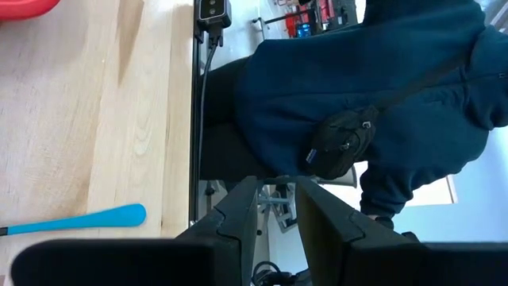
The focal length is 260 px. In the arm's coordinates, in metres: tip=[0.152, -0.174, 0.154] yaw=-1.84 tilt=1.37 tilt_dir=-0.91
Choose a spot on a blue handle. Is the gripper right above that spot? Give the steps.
Blue handle: at (128, 215)
Where the gripper would land: (16, 224)
Error right in the image ≈ 0.084 m
Error up in the image ≈ 0.029 m
Image right, in the arm's axes = (cos(yaw), sin(yaw)) = (cos(-1.84), sin(-1.84)) = (-0.266, -0.964)
Image up, in the arm's axes = (-sin(yaw), cos(yaw)) = (0.964, -0.266)
Move = error right · image right + error up · image up = 0.084 · (-0.266, -0.964) + 0.029 · (0.964, -0.266) = (0.006, -0.089) m
Goal = tip + move = (0.152, -0.174) + (0.006, -0.089) = (0.158, -0.263) m
Distance to move = √(0.006² + (-0.089)²) = 0.089 m
Lined up (within 0.02 m)? 0.089 ≥ 0.02, so no
